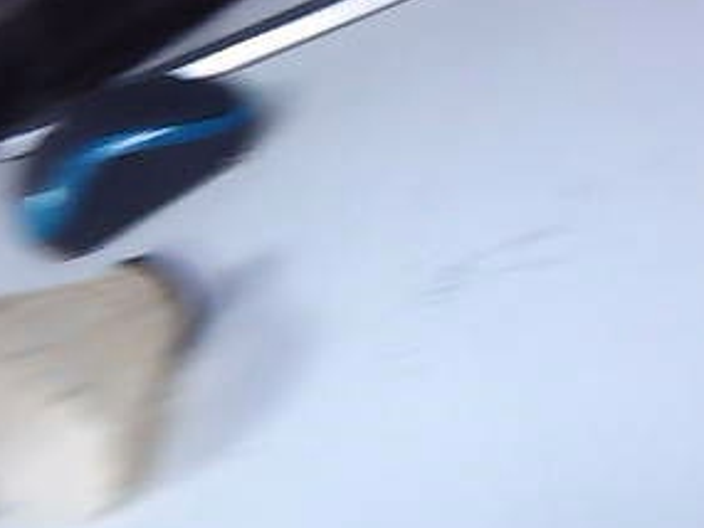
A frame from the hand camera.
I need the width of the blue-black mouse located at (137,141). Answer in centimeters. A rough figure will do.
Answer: Close to 5 centimeters.
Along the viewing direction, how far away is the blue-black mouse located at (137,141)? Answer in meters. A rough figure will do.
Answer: Its depth is about 0.38 meters.
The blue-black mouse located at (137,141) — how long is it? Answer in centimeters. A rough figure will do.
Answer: Roughly 8 centimeters.
